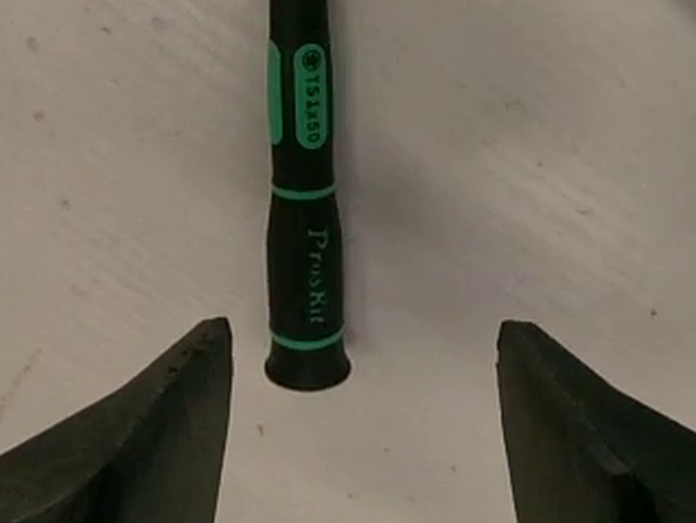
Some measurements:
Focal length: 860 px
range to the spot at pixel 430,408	215 mm.
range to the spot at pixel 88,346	212 mm.
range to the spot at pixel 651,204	183 mm.
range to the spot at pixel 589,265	192 mm.
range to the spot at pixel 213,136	182 mm.
